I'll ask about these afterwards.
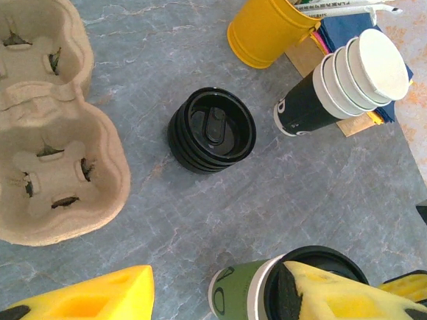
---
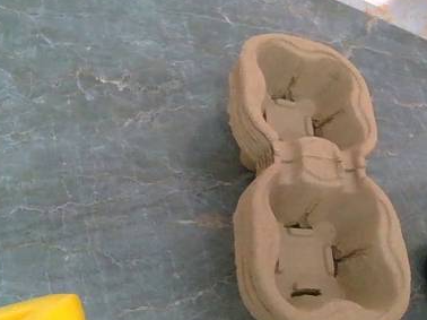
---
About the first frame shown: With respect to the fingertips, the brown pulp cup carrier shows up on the left side of the frame.
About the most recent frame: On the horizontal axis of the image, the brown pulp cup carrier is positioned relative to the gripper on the right.
